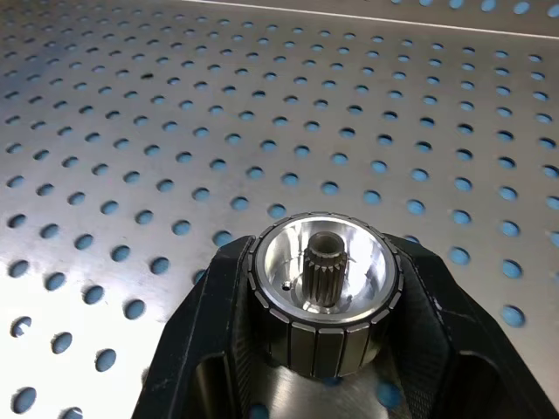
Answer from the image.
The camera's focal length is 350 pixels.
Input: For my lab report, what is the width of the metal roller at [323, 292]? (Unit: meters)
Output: Around 0.032 meters, I'd say.
